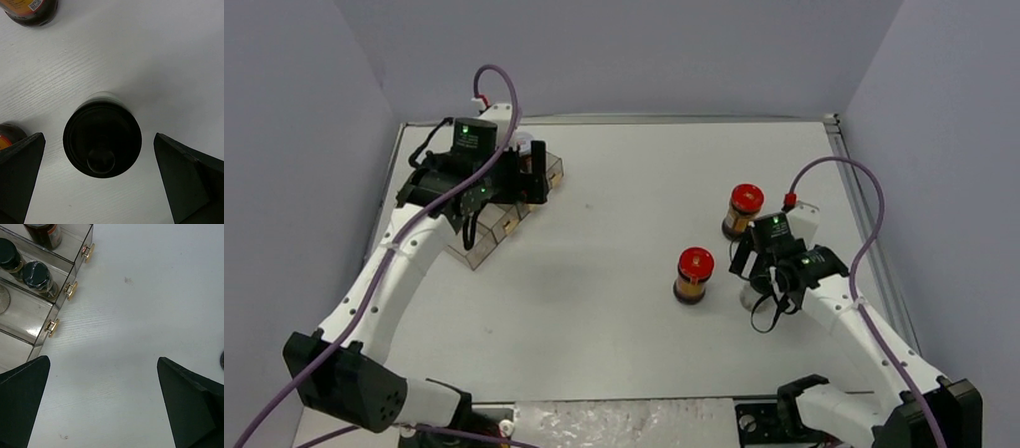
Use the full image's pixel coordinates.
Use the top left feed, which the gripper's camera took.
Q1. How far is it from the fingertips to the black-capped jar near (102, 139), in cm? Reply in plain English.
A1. The separation between the fingertips and the black-capped jar near (102, 139) measures 3 cm.

